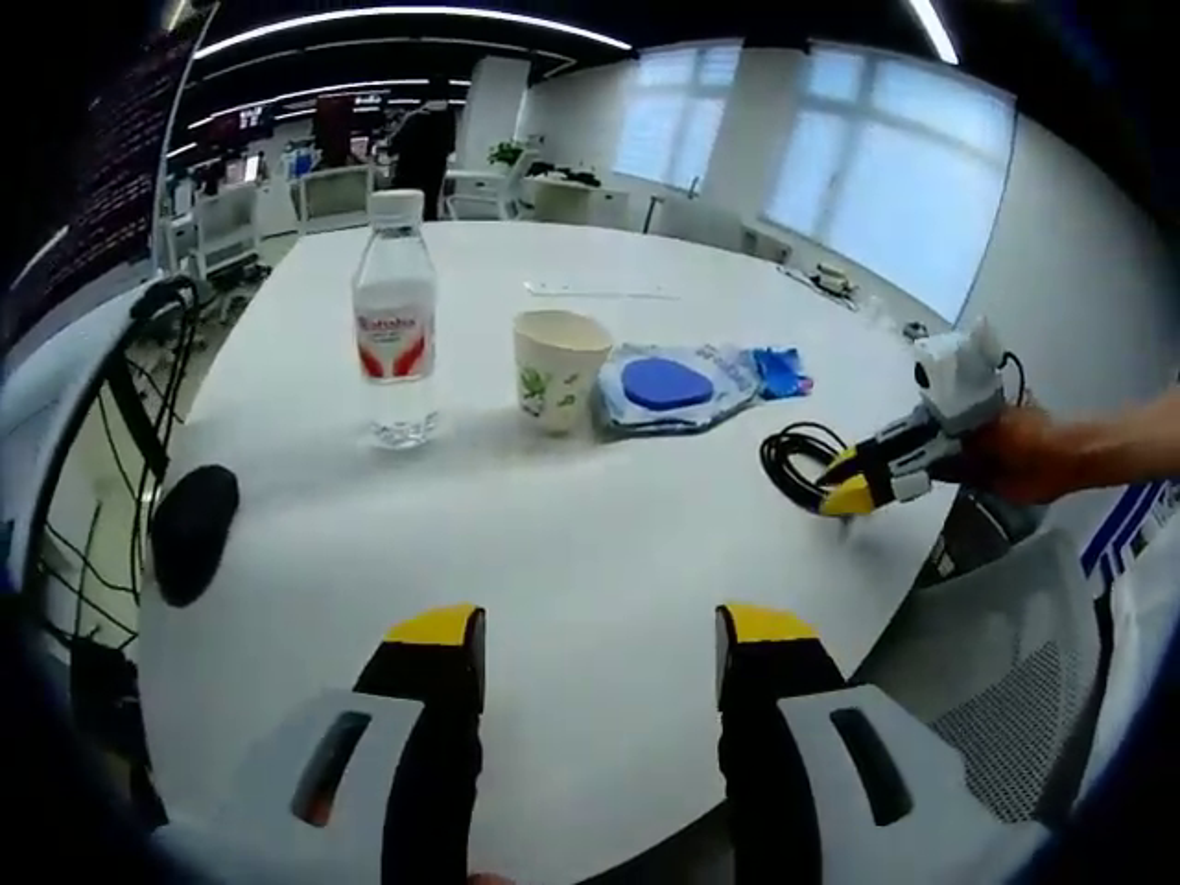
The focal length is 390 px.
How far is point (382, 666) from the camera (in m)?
0.070
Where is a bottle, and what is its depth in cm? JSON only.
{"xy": [395, 284], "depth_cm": 18.2}
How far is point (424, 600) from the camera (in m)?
0.178
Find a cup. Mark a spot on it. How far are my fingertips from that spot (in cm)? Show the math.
Where the fingertips would meet: at (594, 590), depth ≈ 12.4 cm
Cup: at (550, 369), depth ≈ 26.4 cm
Forward = object depth - fingertip depth = 26.4 - 12.4 = 14.0 cm
Right of the fingertips ≈ -3.3 cm
Down from the fingertips ≈ -9.9 cm
Distance = sqrt(forward^2 + right^2 + down^2) = sqrt(14.0^2 + (-3.3)^2 + (-9.9)^2) = 17.5 cm
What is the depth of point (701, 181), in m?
2.829
